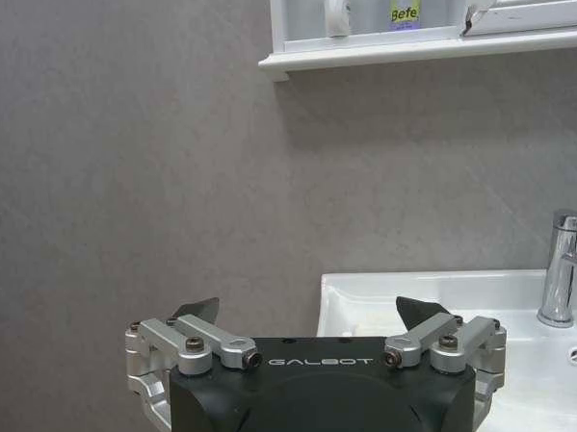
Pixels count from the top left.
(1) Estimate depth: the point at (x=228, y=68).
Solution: 69.1 centimetres
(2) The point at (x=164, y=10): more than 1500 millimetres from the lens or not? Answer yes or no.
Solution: no
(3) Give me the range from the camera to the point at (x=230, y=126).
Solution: 71.1 centimetres
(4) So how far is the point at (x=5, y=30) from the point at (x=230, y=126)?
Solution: 48.0 centimetres
